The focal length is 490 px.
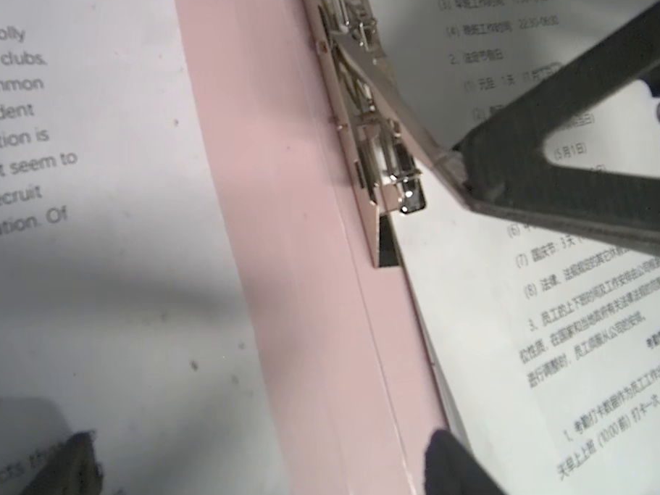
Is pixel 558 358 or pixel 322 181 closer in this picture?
pixel 322 181

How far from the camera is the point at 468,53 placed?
185mm

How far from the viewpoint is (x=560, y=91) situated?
10.7cm

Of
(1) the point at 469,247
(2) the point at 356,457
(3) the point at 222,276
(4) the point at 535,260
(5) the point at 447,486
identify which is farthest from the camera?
(4) the point at 535,260

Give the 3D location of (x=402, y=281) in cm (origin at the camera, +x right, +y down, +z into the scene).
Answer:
(2.1, 0.9, 15.7)

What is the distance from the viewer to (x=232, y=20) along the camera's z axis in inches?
5.05

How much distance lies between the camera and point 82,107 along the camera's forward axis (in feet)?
0.332

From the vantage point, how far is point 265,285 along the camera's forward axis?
0.415 feet

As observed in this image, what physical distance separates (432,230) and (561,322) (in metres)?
0.072

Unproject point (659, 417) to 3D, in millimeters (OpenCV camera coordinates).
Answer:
(139, 66, 244)

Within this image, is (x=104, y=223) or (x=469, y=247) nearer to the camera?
(x=104, y=223)

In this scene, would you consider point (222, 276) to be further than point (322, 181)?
No

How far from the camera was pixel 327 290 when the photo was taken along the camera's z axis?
13.8 centimetres

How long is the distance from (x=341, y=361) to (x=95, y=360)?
0.214 ft

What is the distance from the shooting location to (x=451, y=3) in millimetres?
184

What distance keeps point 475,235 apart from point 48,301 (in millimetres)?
136

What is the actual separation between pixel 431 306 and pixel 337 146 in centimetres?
5.5

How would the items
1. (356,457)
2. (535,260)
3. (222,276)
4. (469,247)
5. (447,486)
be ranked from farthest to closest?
(535,260), (469,247), (356,457), (222,276), (447,486)

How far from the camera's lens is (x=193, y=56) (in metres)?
0.119

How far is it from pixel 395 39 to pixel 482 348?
100 millimetres

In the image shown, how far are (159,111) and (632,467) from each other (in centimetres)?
22.3

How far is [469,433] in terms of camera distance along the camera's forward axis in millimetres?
165

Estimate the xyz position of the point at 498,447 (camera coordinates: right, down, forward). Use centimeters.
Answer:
(5.1, 5.7, 17.2)
